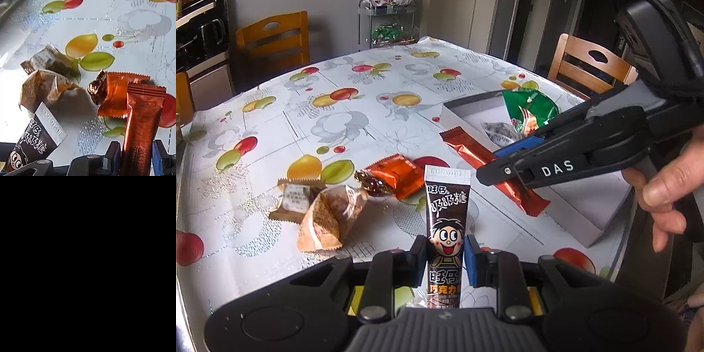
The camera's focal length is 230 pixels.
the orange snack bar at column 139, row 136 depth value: 14.3 cm
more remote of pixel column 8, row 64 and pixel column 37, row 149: pixel column 8, row 64
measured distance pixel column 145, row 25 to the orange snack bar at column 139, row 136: 27.3 cm
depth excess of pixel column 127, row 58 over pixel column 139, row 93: 16.2 cm
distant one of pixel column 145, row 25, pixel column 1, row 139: pixel column 145, row 25
